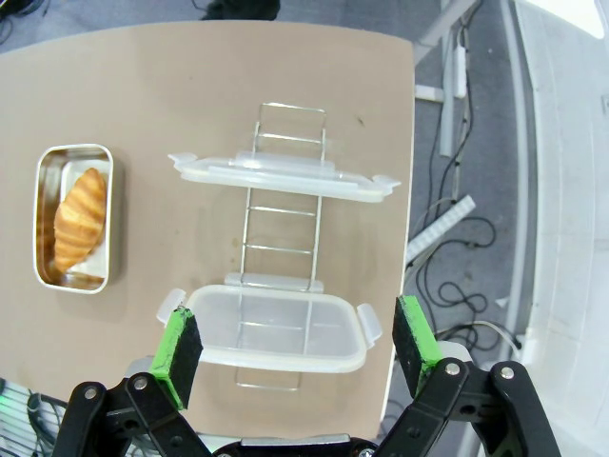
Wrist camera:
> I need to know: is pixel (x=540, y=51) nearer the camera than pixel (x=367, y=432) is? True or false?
False.
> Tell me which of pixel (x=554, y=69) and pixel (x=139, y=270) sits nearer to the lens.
Pixel (x=139, y=270).
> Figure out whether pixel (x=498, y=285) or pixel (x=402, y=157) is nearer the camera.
Pixel (x=402, y=157).
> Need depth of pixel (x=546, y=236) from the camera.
~1.46 m.
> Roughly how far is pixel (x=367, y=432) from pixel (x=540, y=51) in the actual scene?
~1.91 m.
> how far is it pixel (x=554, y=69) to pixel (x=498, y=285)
~1.14 m.
